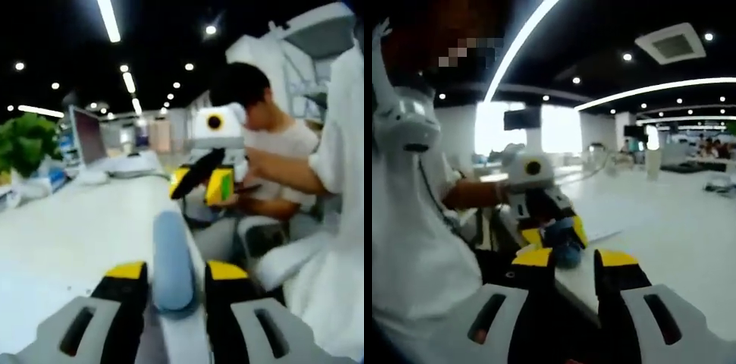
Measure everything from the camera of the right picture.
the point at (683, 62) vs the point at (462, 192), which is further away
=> the point at (683, 62)
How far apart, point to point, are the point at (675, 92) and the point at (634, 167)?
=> approx. 473.5 cm
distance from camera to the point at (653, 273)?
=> approx. 13.0 cm
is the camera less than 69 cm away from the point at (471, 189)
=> yes
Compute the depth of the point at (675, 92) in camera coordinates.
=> approx. 338.2 cm
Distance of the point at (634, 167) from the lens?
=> approx. 107.0 cm
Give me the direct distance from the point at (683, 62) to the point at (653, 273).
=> approx. 401.6 cm
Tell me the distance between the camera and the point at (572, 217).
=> approx. 21.7 cm
